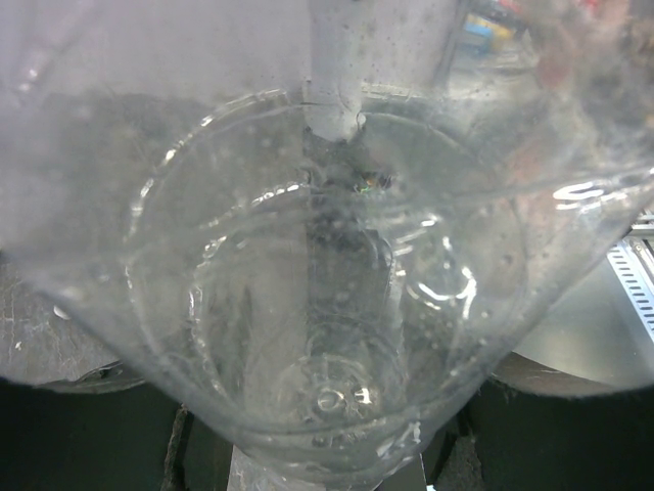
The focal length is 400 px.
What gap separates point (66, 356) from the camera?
476 millimetres

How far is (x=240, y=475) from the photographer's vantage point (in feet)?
1.363

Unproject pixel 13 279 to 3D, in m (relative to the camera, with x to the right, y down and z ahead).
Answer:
(-0.424, 0.043, 0.526)

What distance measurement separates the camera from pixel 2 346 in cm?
47.6

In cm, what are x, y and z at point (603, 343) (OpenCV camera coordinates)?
(35.6, 12.6, 52.1)

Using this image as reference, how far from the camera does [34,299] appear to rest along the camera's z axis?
20.20 inches

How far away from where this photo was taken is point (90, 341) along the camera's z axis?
0.489 meters

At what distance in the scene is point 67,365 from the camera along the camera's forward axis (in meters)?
0.470

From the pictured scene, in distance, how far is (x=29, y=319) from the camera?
1.632ft

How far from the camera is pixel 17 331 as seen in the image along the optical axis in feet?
1.602

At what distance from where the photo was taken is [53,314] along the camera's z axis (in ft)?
1.652
